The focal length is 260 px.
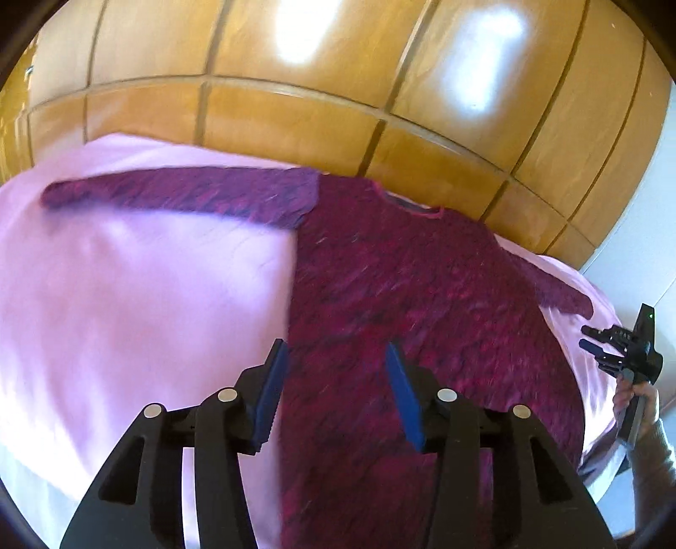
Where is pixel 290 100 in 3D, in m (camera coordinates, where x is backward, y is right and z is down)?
(-0.456, -0.099, -0.389)

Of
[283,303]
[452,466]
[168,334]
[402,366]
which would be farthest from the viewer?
[283,303]

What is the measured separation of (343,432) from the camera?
152 mm

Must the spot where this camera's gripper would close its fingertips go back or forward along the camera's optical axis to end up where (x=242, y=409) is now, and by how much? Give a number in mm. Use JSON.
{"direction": "back", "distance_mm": 61}

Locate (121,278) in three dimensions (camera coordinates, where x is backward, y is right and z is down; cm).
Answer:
(-16.6, -18.4, -0.3)

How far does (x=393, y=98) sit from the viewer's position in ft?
1.504

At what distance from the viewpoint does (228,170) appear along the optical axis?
1.106 feet

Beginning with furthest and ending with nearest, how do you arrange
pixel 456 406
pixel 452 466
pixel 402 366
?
pixel 402 366 > pixel 456 406 > pixel 452 466

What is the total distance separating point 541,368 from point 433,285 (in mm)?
189

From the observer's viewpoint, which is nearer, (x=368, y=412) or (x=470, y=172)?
(x=368, y=412)

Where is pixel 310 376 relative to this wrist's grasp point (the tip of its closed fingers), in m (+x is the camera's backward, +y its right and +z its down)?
(-0.043, -0.018, 0.032)

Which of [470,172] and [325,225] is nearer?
[325,225]

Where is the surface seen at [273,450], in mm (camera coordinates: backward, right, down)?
(-130, -38, 102)

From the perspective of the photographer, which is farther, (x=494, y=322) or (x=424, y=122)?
(x=424, y=122)

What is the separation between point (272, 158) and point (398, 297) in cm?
46.6

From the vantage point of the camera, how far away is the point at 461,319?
26.4cm

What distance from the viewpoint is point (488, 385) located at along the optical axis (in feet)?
0.691

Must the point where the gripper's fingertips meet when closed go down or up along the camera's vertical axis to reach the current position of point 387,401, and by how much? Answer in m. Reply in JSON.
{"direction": "down", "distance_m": 0.054}

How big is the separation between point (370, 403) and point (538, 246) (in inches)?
37.45

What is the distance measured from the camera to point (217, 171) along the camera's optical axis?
12.94 inches

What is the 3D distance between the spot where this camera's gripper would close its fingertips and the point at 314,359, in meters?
0.060

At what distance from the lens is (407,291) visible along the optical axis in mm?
269

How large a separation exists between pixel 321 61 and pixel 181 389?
587 mm

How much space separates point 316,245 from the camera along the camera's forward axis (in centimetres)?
27.4

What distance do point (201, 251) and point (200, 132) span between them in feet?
1.487

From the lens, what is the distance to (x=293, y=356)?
18.0cm

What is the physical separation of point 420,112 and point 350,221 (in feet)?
1.256
